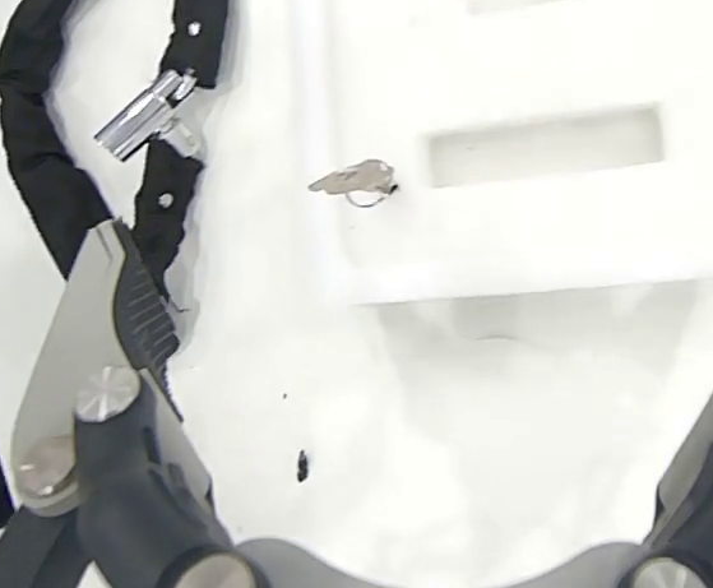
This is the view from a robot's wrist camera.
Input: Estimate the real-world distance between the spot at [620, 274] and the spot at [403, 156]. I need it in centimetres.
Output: My estimate is 9.9 centimetres.
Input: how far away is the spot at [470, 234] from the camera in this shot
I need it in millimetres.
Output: Roughly 242 millimetres.
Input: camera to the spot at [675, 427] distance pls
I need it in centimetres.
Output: Estimated at 25.4 centimetres.
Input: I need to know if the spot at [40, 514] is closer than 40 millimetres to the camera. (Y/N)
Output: N.
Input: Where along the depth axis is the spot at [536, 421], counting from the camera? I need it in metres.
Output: Somewhere near 0.278 metres.
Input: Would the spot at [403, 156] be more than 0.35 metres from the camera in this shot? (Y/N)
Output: N.
